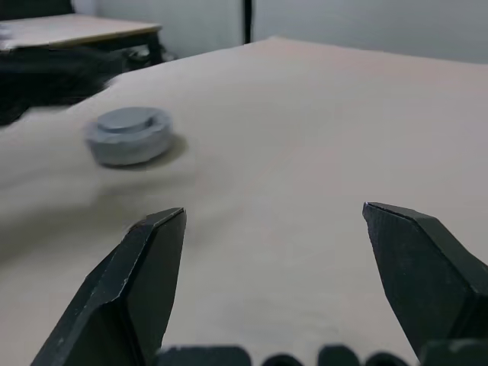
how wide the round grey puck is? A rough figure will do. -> It's about 86 millimeters across.
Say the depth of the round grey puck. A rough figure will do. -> Roughly 287 millimeters from the viewpoint.
